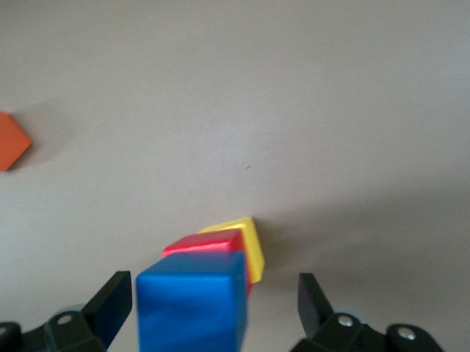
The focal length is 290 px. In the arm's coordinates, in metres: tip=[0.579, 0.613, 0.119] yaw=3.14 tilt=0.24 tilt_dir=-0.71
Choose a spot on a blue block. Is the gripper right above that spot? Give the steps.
Blue block: pixel (192, 293)
Spot straight below the gripper: (218, 280)
Offset right in the image ≈ -0.008 m
Offset up in the image ≈ 0.001 m
Image right, in the arm's axes = (cos(yaw), sin(yaw)) = (cos(3.14), sin(3.14)) = (-1.000, 0.002)
Image up, in the arm's axes = (-sin(yaw), cos(yaw)) = (-0.002, -1.000)
Move = offset right × image right + offset up × image up = -0.008 × (-1.000, 0.002) + 0.001 × (-0.002, -1.000) = (0.008, -0.001) m
Goal = tip + move = (0.579, 0.613) + (0.008, -0.001) = (0.587, 0.612) m
Distance to move = √(0.008² + (-0.001)²) = 0.008 m
Lined up (within 0.02 m)? 0.008 < 0.02, so yes
